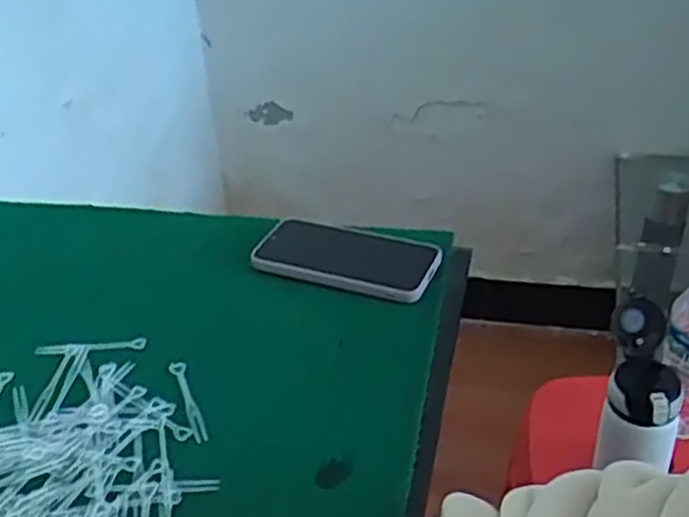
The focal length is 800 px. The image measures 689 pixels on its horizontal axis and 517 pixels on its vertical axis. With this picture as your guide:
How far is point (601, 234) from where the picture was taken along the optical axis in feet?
5.179

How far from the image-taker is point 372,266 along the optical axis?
2.203ft

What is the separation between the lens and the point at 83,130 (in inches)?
47.57

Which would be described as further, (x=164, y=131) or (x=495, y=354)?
(x=495, y=354)

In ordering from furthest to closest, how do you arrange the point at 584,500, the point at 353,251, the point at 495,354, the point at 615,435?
the point at 495,354
the point at 615,435
the point at 353,251
the point at 584,500

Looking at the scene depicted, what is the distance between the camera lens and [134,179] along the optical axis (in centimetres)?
141.1

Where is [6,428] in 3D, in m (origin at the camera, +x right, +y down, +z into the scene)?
(-0.235, 0.118, 0.557)

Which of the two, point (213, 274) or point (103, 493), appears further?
point (213, 274)

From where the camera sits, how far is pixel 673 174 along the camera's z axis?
1.435m

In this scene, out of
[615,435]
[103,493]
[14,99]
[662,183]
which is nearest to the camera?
[103,493]

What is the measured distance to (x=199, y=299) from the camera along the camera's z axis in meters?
0.713

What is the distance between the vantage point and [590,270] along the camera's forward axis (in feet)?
5.373

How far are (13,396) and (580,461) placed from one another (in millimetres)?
633

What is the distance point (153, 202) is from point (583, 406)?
886mm

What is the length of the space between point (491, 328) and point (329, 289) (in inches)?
44.68

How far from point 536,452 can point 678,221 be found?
667mm

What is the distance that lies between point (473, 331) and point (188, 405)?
4.162ft

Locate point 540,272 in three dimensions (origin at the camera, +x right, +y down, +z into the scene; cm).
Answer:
(40.7, 2.8, 166.3)

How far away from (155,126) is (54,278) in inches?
29.07

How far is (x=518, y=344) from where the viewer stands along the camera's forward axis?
1.752 metres

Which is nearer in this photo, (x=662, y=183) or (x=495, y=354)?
(x=662, y=183)

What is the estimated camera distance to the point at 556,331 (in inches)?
67.50

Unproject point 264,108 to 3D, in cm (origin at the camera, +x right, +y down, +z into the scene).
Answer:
(-16.1, -30.3, 162.2)
